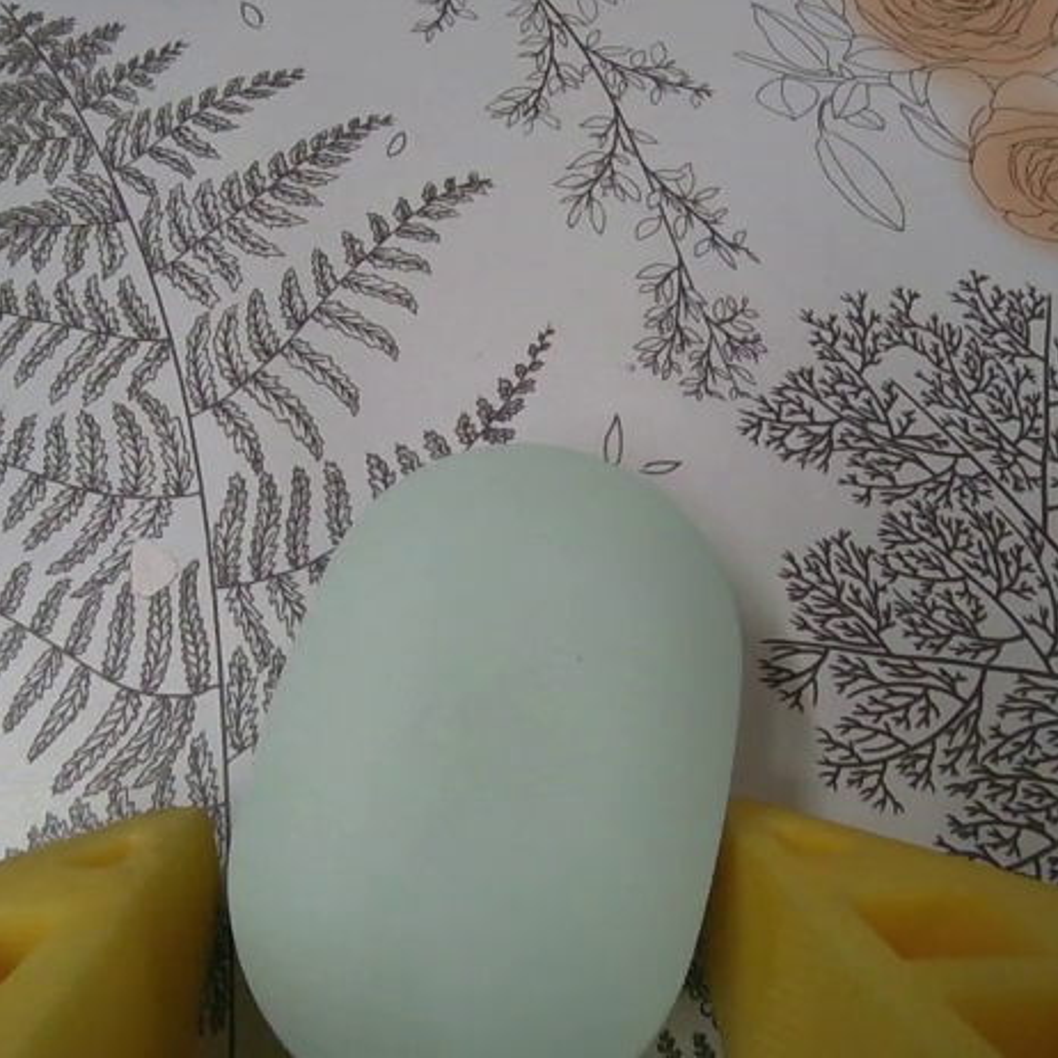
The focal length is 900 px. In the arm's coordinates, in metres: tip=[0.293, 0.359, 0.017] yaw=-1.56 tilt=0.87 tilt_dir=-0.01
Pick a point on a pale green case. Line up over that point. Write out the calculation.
Pale green case: at (495, 715)
Where the gripper would land: (455, 848)
Gap right in the image ≈ 0.003 m
Gap up in the image ≈ 0.010 m
Image right, in the arm's axes = (cos(yaw), sin(yaw)) = (cos(-1.56), sin(-1.56)) = (0.011, -1.000)
Image up, in the arm's axes = (-sin(yaw), cos(yaw)) = (1.000, 0.011)
Move = gap right × image right + gap up × image up = 0.003 × (0.011, -1.000) + 0.010 × (1.000, 0.011) = (0.010, -0.003) m
Goal = tip + move = (0.293, 0.359) + (0.010, -0.003) = (0.303, 0.356) m
Length of the move = √(0.010² + (-0.003)²) = 0.010 m
Already lined up (within 0.02 m)? 0.010 < 0.02, so yes
